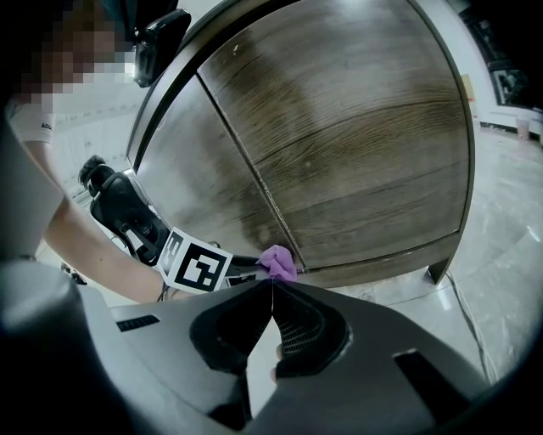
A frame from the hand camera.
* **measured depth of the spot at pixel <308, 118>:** 136 mm.
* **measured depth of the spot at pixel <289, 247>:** 264 mm.
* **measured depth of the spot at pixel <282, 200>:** 211 mm.
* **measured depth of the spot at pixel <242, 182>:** 212 mm.
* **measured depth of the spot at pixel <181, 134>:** 188 mm.
